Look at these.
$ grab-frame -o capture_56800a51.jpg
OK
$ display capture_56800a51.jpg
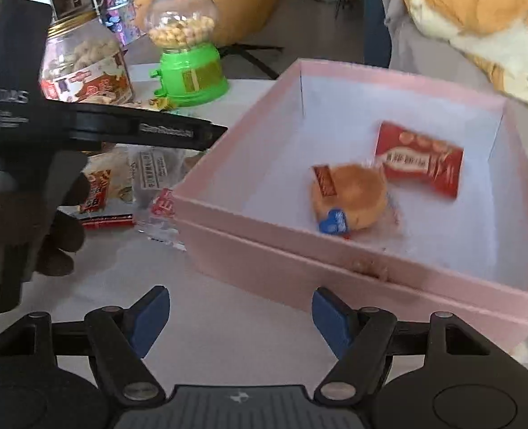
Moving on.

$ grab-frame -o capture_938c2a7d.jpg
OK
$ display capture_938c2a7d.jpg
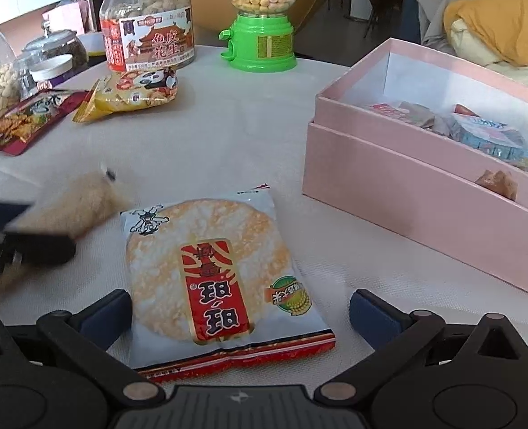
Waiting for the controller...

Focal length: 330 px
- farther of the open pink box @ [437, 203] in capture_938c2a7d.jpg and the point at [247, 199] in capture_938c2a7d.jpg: point at [247, 199] in capture_938c2a7d.jpg
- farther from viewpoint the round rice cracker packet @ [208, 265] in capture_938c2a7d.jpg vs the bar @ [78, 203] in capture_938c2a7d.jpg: bar
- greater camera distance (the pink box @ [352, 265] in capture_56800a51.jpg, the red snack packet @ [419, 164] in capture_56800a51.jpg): red snack packet
